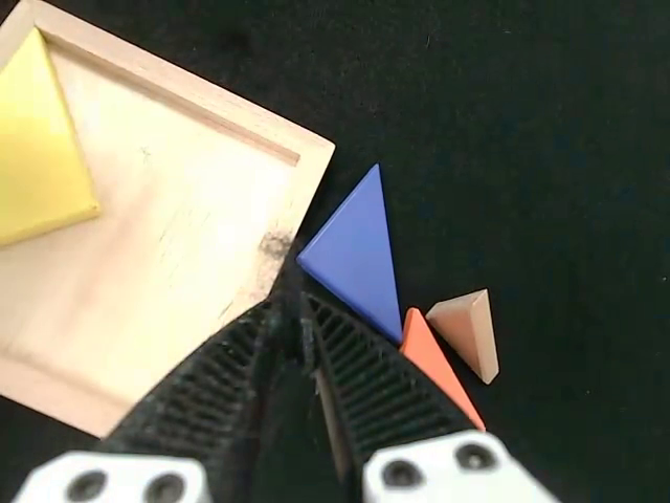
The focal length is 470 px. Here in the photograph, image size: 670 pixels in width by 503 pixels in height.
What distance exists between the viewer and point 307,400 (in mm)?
166

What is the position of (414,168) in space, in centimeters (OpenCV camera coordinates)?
(3.4, -3.0, 19.0)

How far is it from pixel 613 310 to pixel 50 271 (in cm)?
21.2

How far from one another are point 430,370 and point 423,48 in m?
0.132

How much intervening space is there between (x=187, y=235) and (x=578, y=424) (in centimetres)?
16.3

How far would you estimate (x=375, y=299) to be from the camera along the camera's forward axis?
0.546ft

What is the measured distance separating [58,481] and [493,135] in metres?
0.187

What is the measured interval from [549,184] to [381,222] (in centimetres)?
8.0

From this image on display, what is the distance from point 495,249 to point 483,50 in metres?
0.088

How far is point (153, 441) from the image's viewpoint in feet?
0.270

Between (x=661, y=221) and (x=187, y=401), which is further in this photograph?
(x=661, y=221)

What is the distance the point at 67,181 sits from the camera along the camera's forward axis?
16.1cm

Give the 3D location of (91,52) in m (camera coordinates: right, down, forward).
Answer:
(-0.085, -0.068, 0.171)

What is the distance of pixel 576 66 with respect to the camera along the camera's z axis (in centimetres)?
21.5

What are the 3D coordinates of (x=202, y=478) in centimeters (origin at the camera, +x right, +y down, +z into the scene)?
(-1.9, 3.6, 7.3)

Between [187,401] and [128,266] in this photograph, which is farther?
[128,266]

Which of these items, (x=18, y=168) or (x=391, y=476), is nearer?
(x=391, y=476)

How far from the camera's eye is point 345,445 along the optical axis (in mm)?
87

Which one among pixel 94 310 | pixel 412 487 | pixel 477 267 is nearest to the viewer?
pixel 412 487

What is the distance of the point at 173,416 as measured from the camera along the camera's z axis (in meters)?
0.088

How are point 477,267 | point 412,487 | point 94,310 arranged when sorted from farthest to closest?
1. point 477,267
2. point 94,310
3. point 412,487

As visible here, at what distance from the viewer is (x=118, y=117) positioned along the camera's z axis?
172 mm

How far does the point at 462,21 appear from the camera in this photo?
0.208 meters
